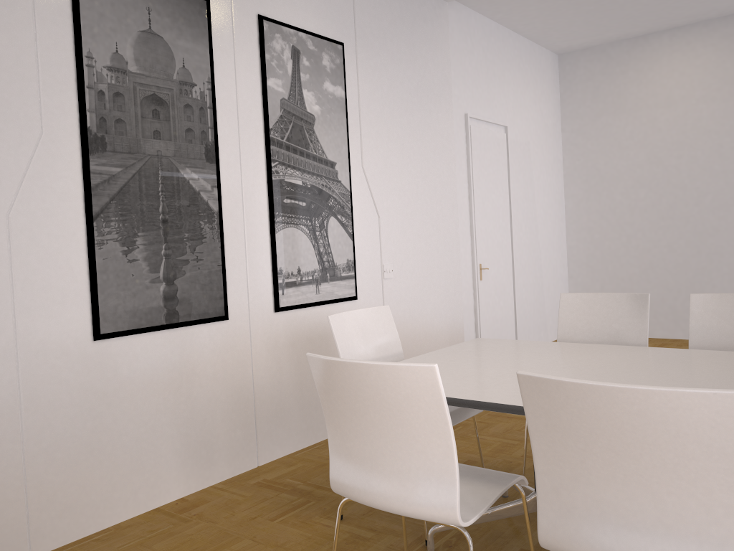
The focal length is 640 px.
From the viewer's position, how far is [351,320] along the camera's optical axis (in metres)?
3.10

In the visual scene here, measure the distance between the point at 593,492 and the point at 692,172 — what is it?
6.57 m

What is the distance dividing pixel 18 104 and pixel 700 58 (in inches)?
270

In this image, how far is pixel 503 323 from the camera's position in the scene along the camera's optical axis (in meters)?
6.52

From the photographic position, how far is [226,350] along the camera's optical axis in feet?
11.6

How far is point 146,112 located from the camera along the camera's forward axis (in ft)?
10.4

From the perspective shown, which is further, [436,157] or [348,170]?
[436,157]

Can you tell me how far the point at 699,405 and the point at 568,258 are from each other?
6974 millimetres

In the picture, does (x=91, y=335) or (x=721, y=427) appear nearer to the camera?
(x=721, y=427)

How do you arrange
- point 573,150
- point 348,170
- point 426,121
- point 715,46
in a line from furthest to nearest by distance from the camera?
point 573,150 > point 715,46 > point 426,121 > point 348,170

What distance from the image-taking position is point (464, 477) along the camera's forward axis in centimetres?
207

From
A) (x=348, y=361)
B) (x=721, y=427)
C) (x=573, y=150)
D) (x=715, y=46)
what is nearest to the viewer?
(x=721, y=427)

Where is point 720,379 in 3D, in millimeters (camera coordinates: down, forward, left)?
(405, 2190, -1219)

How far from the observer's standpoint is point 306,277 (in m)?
4.03

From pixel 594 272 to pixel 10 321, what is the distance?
669 cm

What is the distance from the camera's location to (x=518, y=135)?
698cm

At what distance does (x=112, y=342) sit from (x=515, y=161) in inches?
197

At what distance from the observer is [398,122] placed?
4.90 metres

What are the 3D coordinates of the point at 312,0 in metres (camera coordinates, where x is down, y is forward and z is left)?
(-1.71, 4.17, 0.36)

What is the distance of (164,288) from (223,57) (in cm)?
135

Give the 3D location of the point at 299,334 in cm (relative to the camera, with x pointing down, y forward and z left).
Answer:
(45, 399, 43)

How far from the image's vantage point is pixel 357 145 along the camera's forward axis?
4494 millimetres
